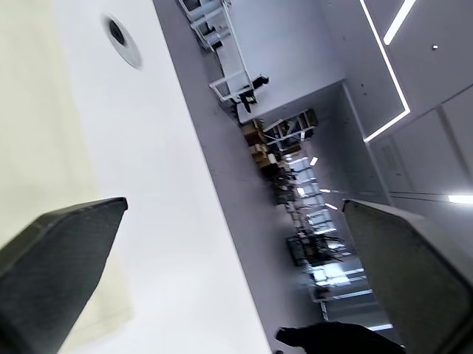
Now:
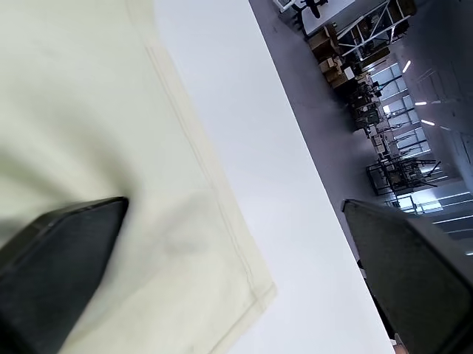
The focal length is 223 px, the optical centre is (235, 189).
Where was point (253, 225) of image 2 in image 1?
[152, 289]
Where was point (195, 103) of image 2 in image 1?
[120, 186]
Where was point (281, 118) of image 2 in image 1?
[197, 197]
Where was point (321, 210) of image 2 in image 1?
[224, 278]
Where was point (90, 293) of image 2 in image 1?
on the gripper
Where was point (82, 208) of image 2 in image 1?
on the gripper
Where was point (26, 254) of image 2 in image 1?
on the gripper
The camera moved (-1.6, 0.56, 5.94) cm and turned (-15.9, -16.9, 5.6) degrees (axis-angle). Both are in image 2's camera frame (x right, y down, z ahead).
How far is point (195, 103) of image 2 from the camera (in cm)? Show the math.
Match in image 1: (120, 186)
Lens distortion: small
With the camera's turn undone = (120, 186) rotated by (15.9, 16.9, -5.6) degrees = (189, 133)
Shift in y = 133 - 103 = 30 px
Pixels from centre = 133 - 189 = -56 px
Depth = (focal length * move down - pixels from centre * move ahead) / shift = (223 * 0.56 - (-56) * 5.94) / 30 = (124.88 - (-332.64)) / 30 = 457.52 / 30 = 15.3 cm
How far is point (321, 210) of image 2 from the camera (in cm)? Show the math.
Match in image 1: (224, 278)
Lens distortion: small
With the camera's turn undone = (224, 278) rotated by (15.9, 16.9, -5.6) degrees = (295, 211)
Shift in x = 295 - 321 = -26 px
Pixels from centre = 295 - 235 = 60 px
Depth = (focal length * move right - pixels from centre * move ahead) / shift = (223 * (-1.6) - 60 * 5.94) / (-26) = (-356.8 - 356.4) / (-26) = -713.2 / (-26) = 27.4 cm
